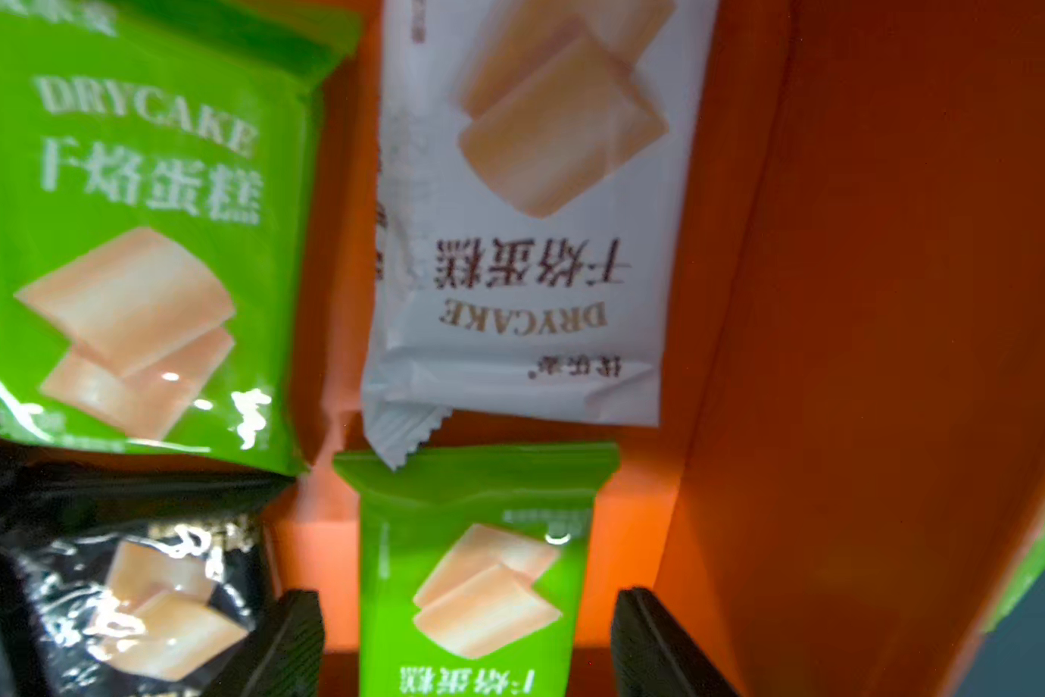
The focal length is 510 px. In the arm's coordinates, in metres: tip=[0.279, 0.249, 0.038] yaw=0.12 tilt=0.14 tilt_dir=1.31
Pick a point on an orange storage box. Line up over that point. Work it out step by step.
Orange storage box: at (921, 283)
Going straight down, the gripper lands at: (470, 596)
Error right in the picture: about 0.053 m
Error up in the picture: about 0.065 m
Picture right, in the arm's axes = (cos(yaw), sin(yaw)) = (cos(0.12), sin(0.12)) = (0.993, 0.120)
Picture up, in the arm's axes = (-sin(yaw), cos(yaw)) = (-0.120, 0.993)
Move = error right * picture right + error up * picture up = 0.053 * (0.993, 0.120) + 0.065 * (-0.120, 0.993) = (0.045, 0.071) m
New position = tip + move = (0.279, 0.249) + (0.045, 0.071) = (0.324, 0.320) m
Length of the move = sqrt(0.045^2 + 0.071^2) = 0.084 m
Already lined up (within 0.02 m)? 0.084 >= 0.02, so no
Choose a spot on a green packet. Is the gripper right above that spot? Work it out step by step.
Green packet: at (139, 85)
Going straight down, the gripper lands at: (470, 596)
Error right in the picture: about -0.047 m
Error up in the picture: about 0.087 m
Picture right, in the arm's axes = (cos(yaw), sin(yaw)) = (cos(0.12), sin(0.12)) = (0.993, 0.120)
Picture up, in the arm's axes = (-sin(yaw), cos(yaw)) = (-0.120, 0.993)
Move = error right * picture right + error up * picture up = -0.047 * (0.993, 0.120) + 0.087 * (-0.120, 0.993) = (-0.057, 0.081) m
New position = tip + move = (0.279, 0.249) + (-0.057, 0.081) = (0.222, 0.330) m
Length of the move = sqrt((-0.057)^2 + 0.081^2) = 0.099 m
Lined up (within 0.02 m)? 0.099 >= 0.02, so no
